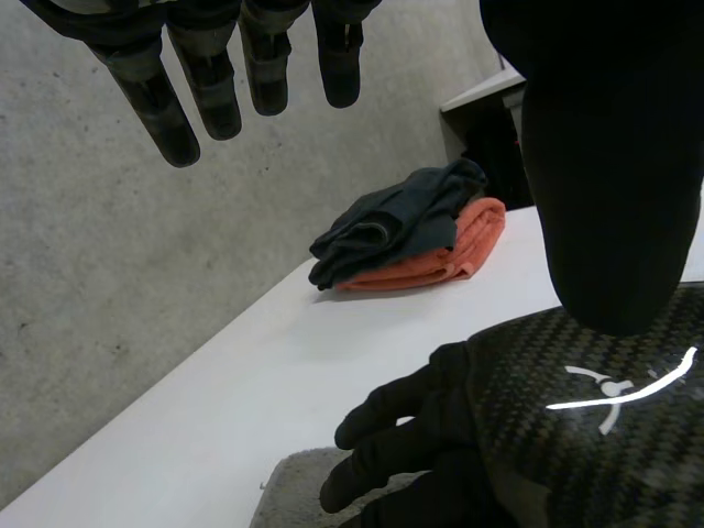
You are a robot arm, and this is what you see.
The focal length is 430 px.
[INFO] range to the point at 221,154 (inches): 31.5
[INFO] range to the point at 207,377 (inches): 22.9
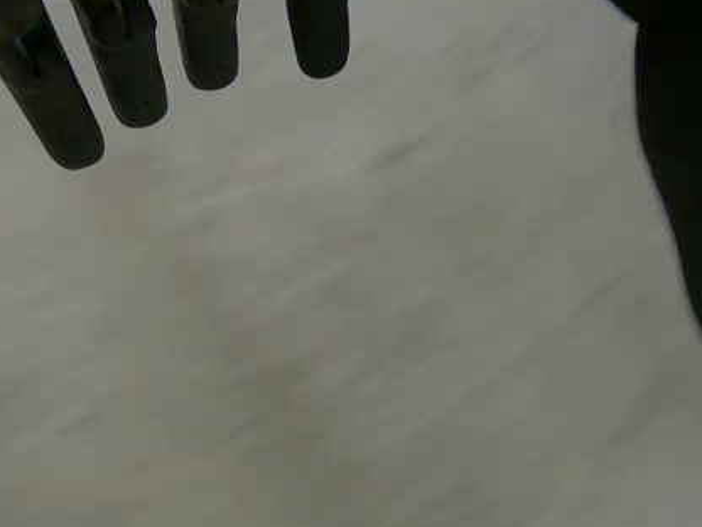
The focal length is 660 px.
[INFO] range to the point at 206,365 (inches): 24.6
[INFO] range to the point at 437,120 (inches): 32.8
